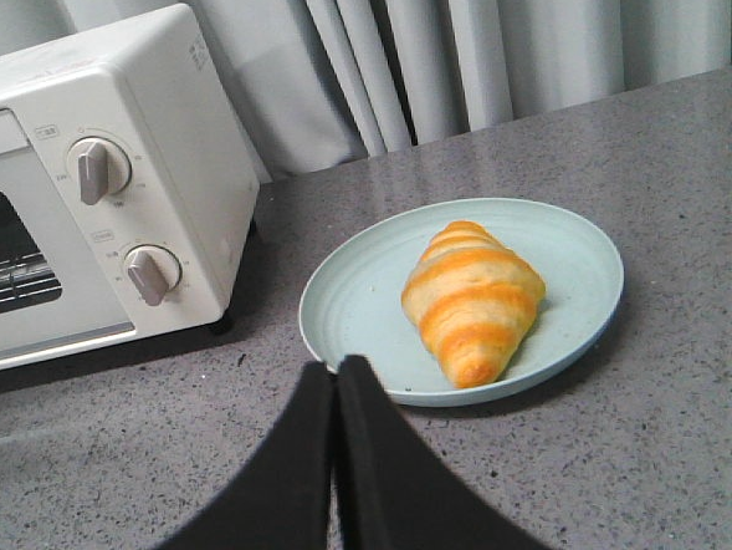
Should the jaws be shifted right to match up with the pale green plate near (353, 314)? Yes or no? yes
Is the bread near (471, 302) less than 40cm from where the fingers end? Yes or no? yes
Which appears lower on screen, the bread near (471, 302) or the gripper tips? the gripper tips
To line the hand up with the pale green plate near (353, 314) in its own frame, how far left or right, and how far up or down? 1.3cm right; 12.6cm down
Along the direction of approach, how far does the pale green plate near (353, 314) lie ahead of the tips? approx. 27.7cm
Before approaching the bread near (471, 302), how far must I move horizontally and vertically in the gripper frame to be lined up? 7.5cm right; 8.0cm down
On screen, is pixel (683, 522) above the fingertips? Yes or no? no
